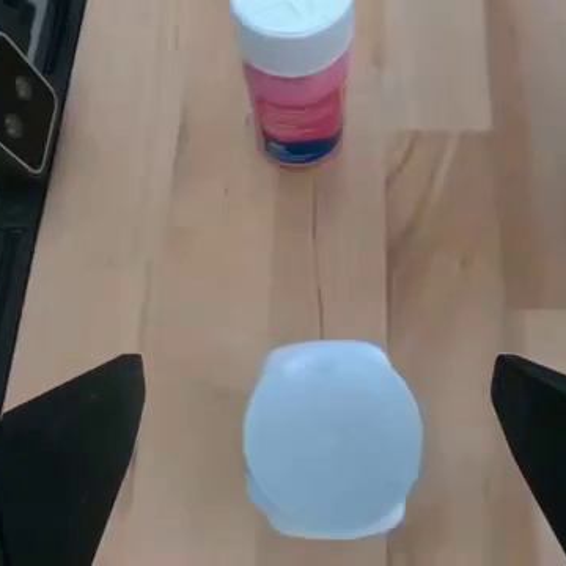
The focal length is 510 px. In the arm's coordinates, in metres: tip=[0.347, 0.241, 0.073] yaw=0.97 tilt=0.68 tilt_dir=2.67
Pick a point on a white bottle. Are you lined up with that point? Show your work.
White bottle: pixel (330, 441)
Going straight down, the gripper lands at: (327, 376)
Error right in the image ≈ 0.000 m
Error up in the image ≈ -0.013 m
Image right, in the arm's axes = (cos(yaw), sin(yaw)) = (cos(0.97), sin(0.97)) = (0.565, 0.825)
Image up, in the arm's axes = (-sin(yaw), cos(yaw)) = (-0.825, 0.565)
Move = error right × image right + error up × image up = 0.000 × (0.565, 0.825) + (-0.013) × (-0.825, 0.565) = (0.011, -0.007) m
Goal = tip + move = (0.347, 0.241) + (0.011, -0.007) = (0.358, 0.234) m
Distance to move = √(0.011² + (-0.007)²) = 0.013 m
Lined up (within 0.02 m)? 0.013 < 0.02, so yes
